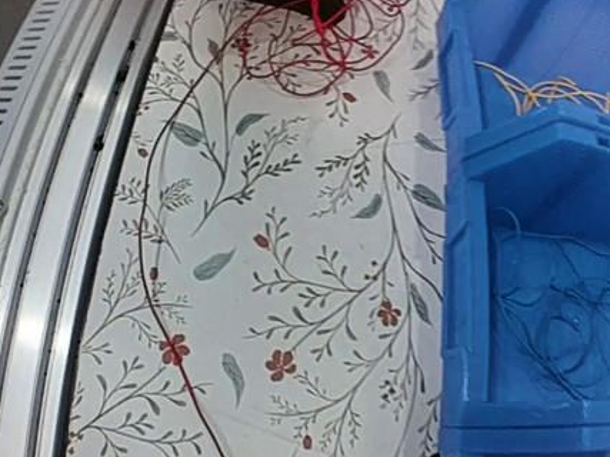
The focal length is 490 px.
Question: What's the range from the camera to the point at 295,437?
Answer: Estimated at 26.1cm.

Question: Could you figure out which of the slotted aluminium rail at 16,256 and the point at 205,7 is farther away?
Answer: Farther: the point at 205,7

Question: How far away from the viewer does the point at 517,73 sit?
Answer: That's 38.3cm.

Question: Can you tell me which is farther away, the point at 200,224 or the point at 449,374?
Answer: The point at 200,224.

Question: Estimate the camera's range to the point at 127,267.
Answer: Roughly 28.8cm from the viewpoint.

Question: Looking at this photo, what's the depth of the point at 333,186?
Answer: 32.6cm, roughly.

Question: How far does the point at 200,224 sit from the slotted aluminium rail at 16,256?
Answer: Approximately 12.6cm.

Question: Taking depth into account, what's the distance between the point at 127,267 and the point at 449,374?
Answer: ~20.0cm

